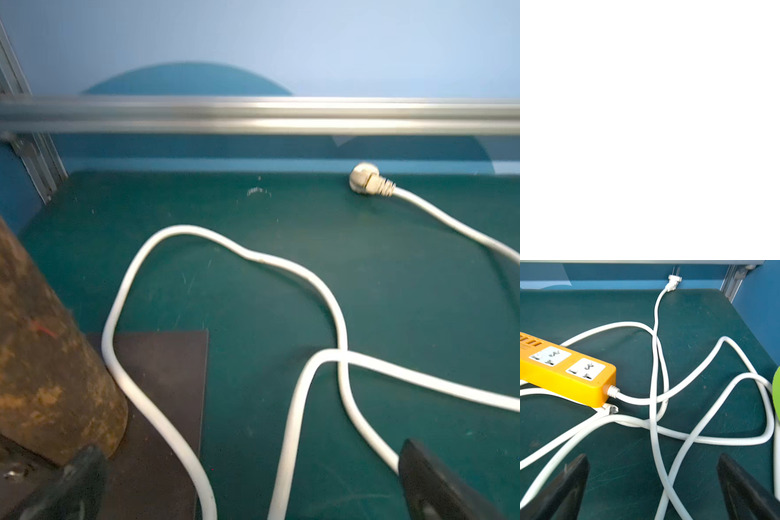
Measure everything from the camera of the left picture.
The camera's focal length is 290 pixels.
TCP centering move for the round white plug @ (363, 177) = Right 12.9 centimeters, then up 3.1 centimeters
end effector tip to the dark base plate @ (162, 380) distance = 11.6 centimeters
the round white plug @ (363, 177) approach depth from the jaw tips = 28.3 centimeters
